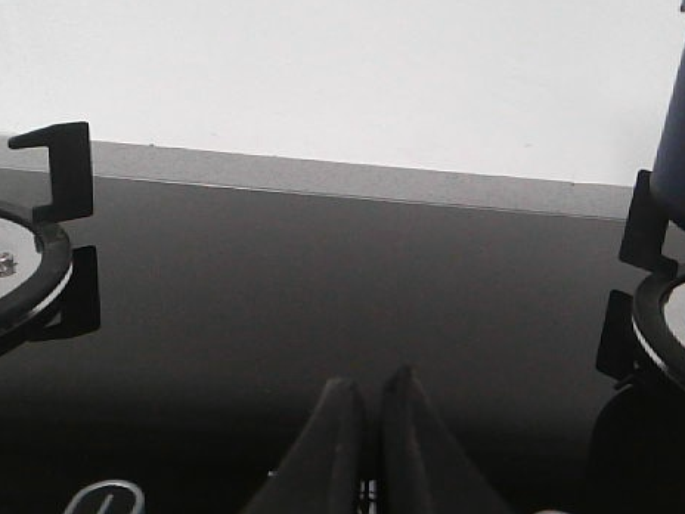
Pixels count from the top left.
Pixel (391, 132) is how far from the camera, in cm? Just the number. 54.2
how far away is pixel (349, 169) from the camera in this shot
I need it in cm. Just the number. 53.8
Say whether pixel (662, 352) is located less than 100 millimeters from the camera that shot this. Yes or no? no
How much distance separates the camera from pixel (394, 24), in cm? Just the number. 50.9
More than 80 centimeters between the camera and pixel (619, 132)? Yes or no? no
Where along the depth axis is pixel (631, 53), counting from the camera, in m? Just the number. 0.513
